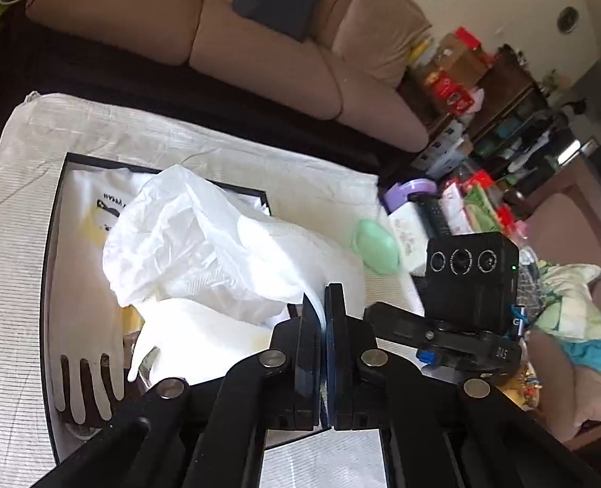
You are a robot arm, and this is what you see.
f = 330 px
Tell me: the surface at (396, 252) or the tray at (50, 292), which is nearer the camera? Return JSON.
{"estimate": "tray at (50, 292)"}
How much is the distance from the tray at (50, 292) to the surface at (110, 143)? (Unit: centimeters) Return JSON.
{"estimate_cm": 31.7}
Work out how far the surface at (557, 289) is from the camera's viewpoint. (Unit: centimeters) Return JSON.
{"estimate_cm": 127.0}
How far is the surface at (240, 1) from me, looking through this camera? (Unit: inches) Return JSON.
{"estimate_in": 40.7}
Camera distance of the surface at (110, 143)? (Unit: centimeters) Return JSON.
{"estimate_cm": 47.2}
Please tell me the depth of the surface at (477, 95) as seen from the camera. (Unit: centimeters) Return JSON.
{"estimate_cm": 209.0}
